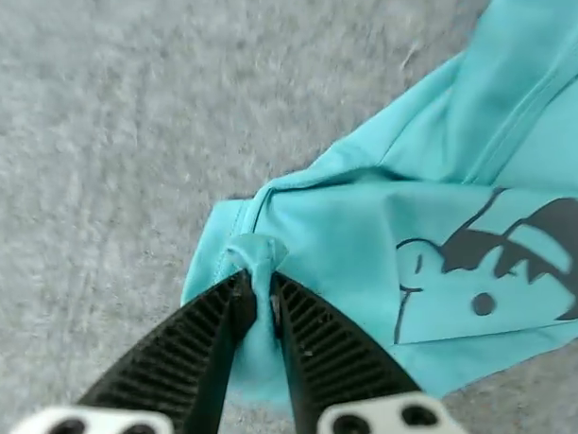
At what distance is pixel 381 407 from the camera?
0.076 metres

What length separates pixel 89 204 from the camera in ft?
0.635

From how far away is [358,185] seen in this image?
177 millimetres

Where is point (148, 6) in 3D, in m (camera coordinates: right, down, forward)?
(-0.061, -0.092, 0.186)

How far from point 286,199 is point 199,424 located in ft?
0.348

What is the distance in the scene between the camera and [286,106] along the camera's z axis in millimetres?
194

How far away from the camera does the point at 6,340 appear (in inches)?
7.82

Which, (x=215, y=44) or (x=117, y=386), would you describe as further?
(x=215, y=44)

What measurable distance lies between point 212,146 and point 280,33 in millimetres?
58

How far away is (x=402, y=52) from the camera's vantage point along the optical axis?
19.5 cm

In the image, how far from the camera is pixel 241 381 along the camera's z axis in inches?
5.07

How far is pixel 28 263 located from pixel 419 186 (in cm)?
17.6

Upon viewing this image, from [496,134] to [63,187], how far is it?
18.9 centimetres

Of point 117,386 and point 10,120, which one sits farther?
point 10,120

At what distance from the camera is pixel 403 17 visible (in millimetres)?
194

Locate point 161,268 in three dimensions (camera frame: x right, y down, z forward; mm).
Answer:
(-59, 24, 199)
